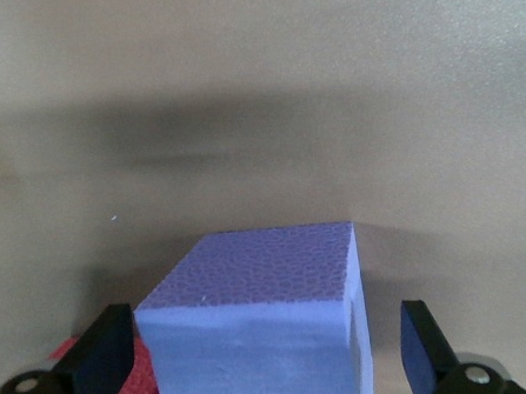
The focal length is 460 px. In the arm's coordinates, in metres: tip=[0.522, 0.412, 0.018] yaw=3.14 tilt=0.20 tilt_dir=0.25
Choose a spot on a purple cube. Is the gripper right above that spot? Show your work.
Purple cube: at (259, 266)
Where the gripper would land: (266, 309)
Gap right in the picture ≈ 0.002 m
Gap up in the picture ≈ 0.023 m
Picture right, in the arm's axes = (cos(yaw), sin(yaw)) = (cos(3.14), sin(3.14)) = (-1.000, 0.002)
Picture up, in the arm's axes = (-sin(yaw), cos(yaw)) = (-0.002, -1.000)
Move = gap right × picture right + gap up × picture up = 0.002 × (-1.000, 0.002) + 0.023 × (-0.002, -1.000) = (-0.002, -0.023) m
Target = tip + move = (0.522, 0.412) + (-0.002, -0.023) = (0.520, 0.389) m
Distance to move = √((-0.002)² + (-0.023)²) = 0.023 m
Lined up (within 0.02 m)? 0.023 ≥ 0.02, so no
